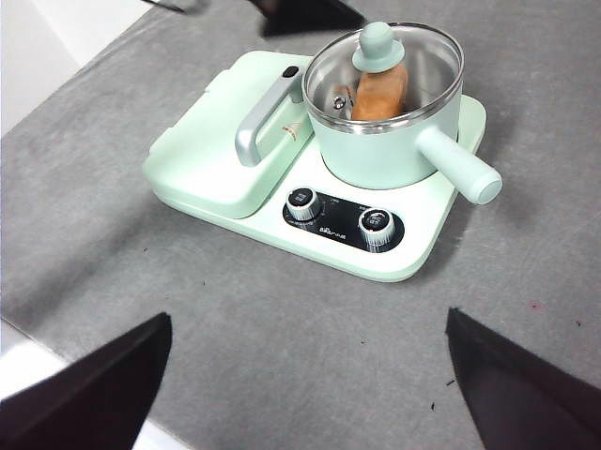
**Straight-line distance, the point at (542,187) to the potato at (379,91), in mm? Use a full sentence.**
The distance of the point at (542,187) from the potato at (379,91) is about 215 mm.

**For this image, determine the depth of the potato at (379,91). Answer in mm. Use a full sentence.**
The camera is separated from the potato at (379,91) by 408 mm.

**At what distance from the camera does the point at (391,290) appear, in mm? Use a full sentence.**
Along the camera's viewing axis, the point at (391,290) is 436 mm out.

